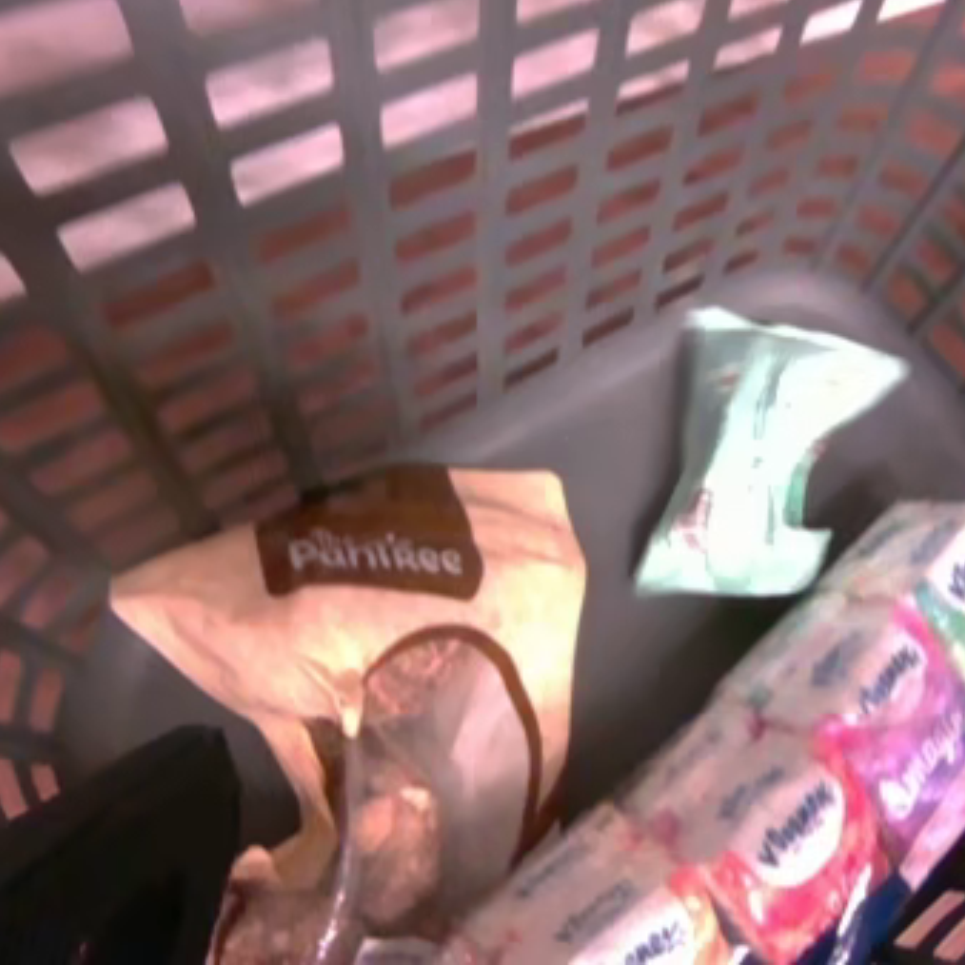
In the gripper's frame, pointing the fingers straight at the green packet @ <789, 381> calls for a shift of 0.065 meters to the right and 0.060 meters down.
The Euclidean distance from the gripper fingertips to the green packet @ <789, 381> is 0.276 meters.
